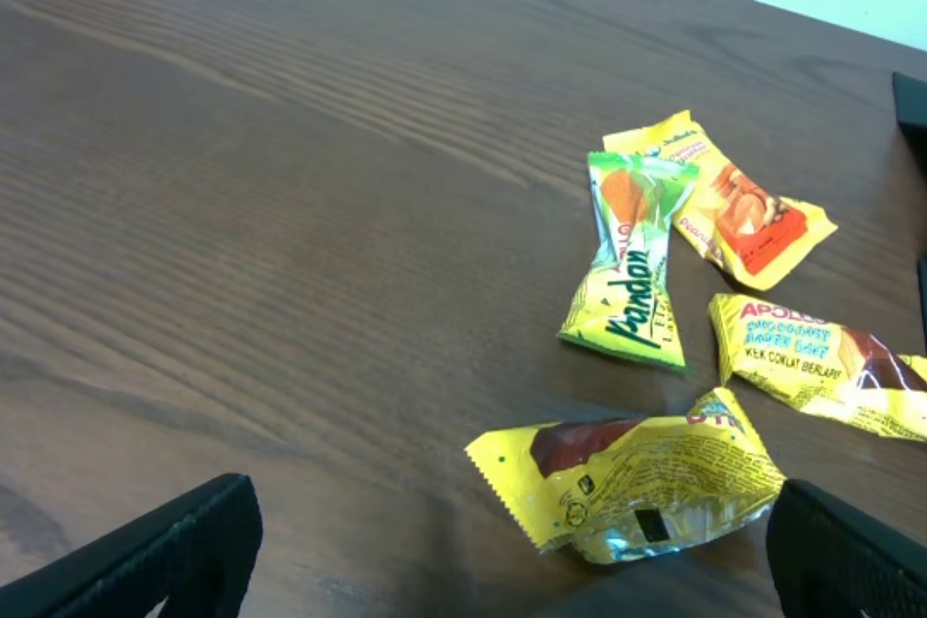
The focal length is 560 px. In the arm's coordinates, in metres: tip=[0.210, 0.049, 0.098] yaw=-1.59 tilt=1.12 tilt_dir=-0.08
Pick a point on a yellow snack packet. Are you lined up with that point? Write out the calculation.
Yellow snack packet: at (630, 488)
Spot straight below the gripper: (460, 616)
Offset right in the image ≈ 0.051 m
Offset up in the image ≈ 0.034 m
Image right, in the arm's axes = (cos(yaw), sin(yaw)) = (cos(-1.59), sin(-1.59)) = (-0.019, -1.000)
Image up, in the arm's axes = (-sin(yaw), cos(yaw)) = (1.000, -0.019)
Move = offset right · image right + offset up · image up = 0.051 · (-0.019, -1.000) + 0.034 · (1.000, -0.019) = (0.033, -0.052) m
New position = tip + move = (0.210, 0.049) + (0.033, -0.052) = (0.243, -0.003) m
Distance to move = √(0.033² + (-0.052)²) = 0.062 m
Lined up (within 0.02 m)? 0.062 ≥ 0.02, so no
